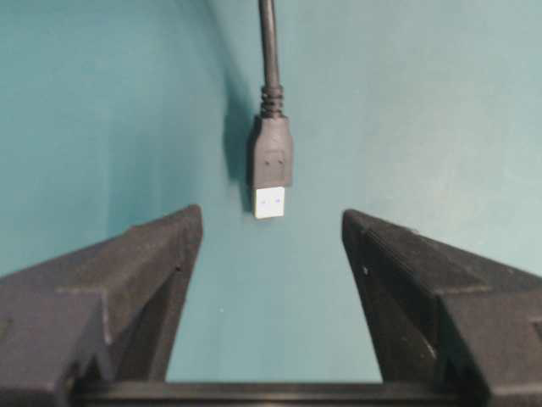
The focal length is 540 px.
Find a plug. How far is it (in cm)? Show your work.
Position in the image: (273, 147)
Opposite edges: (253, 167), (291, 167)
Size in the image = 291 - 253 = 38 px
Real size: about 1.4 cm
Distance = focal length * real size / size in the image = 540 * 1.4 / 38 = 19.9 cm
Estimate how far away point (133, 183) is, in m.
0.203
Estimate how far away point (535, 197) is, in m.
0.252
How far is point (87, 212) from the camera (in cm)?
20.0
